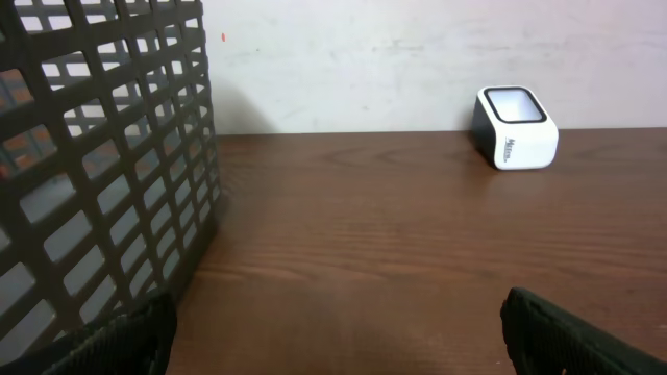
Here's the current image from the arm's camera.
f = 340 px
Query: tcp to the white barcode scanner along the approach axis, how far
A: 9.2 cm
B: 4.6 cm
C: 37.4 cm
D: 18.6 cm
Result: C: 37.4 cm
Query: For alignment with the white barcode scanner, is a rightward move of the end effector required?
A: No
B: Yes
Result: B: Yes
